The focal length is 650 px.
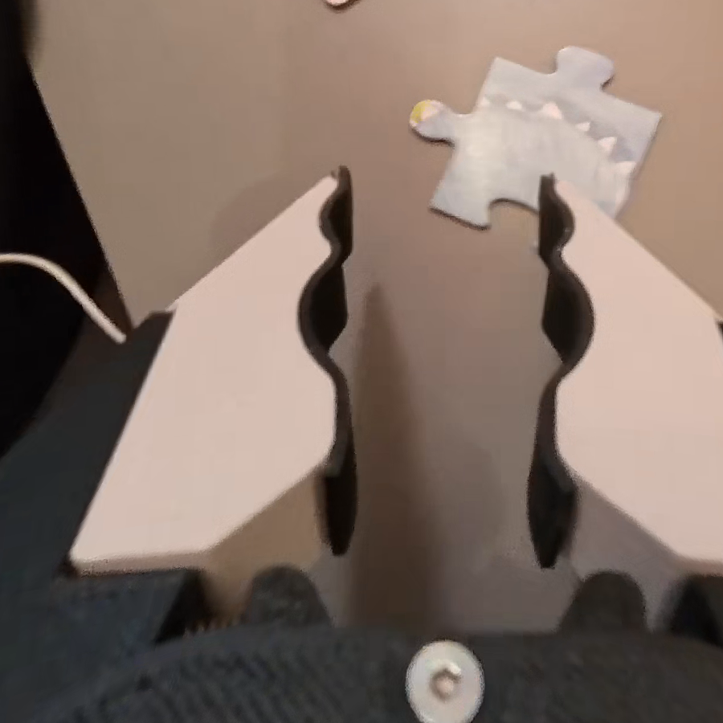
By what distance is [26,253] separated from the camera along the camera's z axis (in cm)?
22.1

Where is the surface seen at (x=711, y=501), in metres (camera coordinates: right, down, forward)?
(0.037, 0.014, 0.067)

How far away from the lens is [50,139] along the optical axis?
0.700 feet

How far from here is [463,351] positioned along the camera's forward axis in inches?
6.70

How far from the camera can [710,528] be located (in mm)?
65

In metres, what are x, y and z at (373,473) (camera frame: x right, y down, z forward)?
(0.005, 0.027, 0.179)

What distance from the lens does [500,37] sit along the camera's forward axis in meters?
0.16

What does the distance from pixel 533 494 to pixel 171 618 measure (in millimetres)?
116

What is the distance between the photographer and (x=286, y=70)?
7.08 inches

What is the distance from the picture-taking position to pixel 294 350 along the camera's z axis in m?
0.09

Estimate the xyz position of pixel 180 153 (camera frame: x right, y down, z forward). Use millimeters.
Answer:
(-52, -63, 191)

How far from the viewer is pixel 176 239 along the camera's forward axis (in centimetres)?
19.2

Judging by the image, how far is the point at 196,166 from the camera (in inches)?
7.45
